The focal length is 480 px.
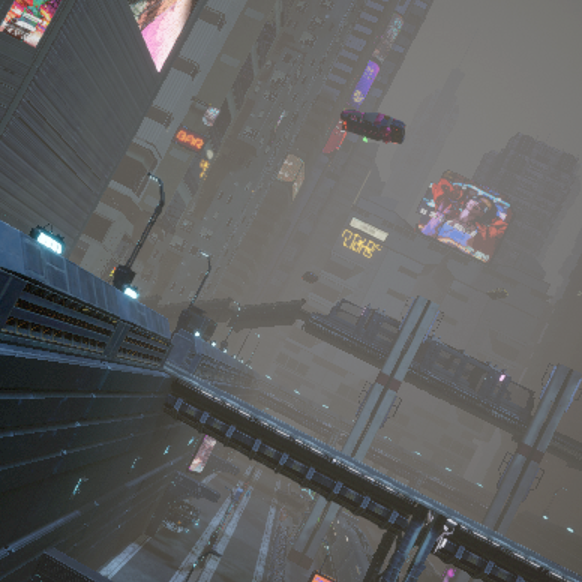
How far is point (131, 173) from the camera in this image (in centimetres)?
5190

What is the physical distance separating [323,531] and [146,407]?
29300 mm

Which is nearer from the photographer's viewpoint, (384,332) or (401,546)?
(401,546)

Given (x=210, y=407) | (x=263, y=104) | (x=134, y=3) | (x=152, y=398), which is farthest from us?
(x=263, y=104)

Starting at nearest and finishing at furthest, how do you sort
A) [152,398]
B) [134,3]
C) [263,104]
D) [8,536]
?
[8,536] < [152,398] < [134,3] < [263,104]

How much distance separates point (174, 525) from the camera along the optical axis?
3242cm

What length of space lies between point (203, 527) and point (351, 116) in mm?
33961

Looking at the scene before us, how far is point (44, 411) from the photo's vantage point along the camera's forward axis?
1119 cm

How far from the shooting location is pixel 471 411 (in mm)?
47269

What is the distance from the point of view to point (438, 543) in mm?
20201

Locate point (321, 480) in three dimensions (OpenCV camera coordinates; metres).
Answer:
(1.33, 8.43, 20.27)

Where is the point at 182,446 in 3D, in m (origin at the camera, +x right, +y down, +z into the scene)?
(-7.59, 10.84, 31.77)

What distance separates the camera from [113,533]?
2314 centimetres

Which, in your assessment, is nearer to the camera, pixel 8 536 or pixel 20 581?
pixel 8 536

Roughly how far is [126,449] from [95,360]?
290 inches

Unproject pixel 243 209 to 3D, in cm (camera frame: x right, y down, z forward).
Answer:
(-724, -1160, 7347)

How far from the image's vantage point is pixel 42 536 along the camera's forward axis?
47.1 ft

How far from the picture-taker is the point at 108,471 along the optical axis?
18720 mm

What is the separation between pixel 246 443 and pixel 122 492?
6.64 m

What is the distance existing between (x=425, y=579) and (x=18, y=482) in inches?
1867

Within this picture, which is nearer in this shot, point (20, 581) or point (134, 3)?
point (20, 581)

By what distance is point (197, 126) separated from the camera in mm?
55577

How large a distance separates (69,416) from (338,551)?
38.8 metres
